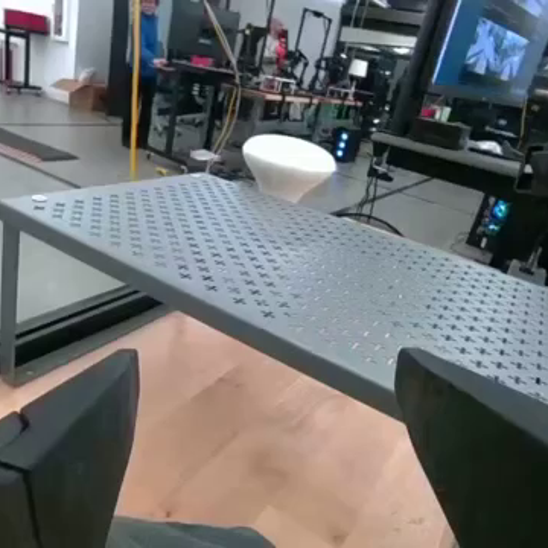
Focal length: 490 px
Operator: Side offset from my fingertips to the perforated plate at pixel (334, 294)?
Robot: Right: 0.052 m
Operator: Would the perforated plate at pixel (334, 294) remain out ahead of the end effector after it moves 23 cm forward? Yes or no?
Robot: No
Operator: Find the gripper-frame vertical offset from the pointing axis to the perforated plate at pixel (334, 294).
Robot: Down: 0.044 m
